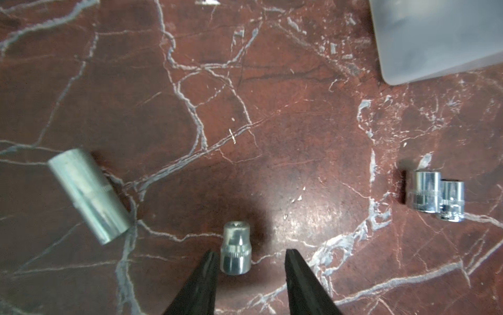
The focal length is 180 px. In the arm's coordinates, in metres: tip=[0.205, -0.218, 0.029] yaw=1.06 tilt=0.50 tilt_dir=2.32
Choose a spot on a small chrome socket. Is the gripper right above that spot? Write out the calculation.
Small chrome socket: pixel (235, 248)
Where the gripper would land: (249, 251)
Error right in the picture ≈ -0.008 m
Error up in the picture ≈ 0.002 m
Picture right, in the arm's axes = (cos(yaw), sin(yaw)) = (cos(1.06), sin(1.06)) = (0.489, 0.872)
Picture up, in the arm's axes = (-sin(yaw), cos(yaw)) = (-0.872, 0.489)
Move = error right * picture right + error up * picture up = -0.008 * (0.489, 0.872) + 0.002 * (-0.872, 0.489) = (-0.006, -0.006) m
Goal = tip + move = (0.205, -0.218) + (-0.006, -0.006) = (0.199, -0.224) m
Distance to move = sqrt((-0.006)^2 + (-0.006)^2) = 0.008 m
Lined up (within 0.02 m)? 0.008 < 0.02, so yes
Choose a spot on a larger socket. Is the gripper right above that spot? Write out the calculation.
Larger socket: pixel (88, 195)
Where the gripper would land: (249, 251)
Error right in the picture ≈ -0.082 m
Error up in the picture ≈ 0.032 m
Picture right, in the arm's axes = (cos(yaw), sin(yaw)) = (cos(1.06), sin(1.06)) = (0.489, 0.872)
Picture up, in the arm's axes = (-sin(yaw), cos(yaw)) = (-0.872, 0.489)
Move = error right * picture right + error up * picture up = -0.082 * (0.489, 0.872) + 0.032 * (-0.872, 0.489) = (-0.068, -0.056) m
Goal = tip + move = (0.205, -0.218) + (-0.068, -0.056) = (0.137, -0.274) m
Distance to move = sqrt((-0.068)^2 + (-0.056)^2) = 0.088 m
Lined up (within 0.02 m)? 0.088 >= 0.02, so no
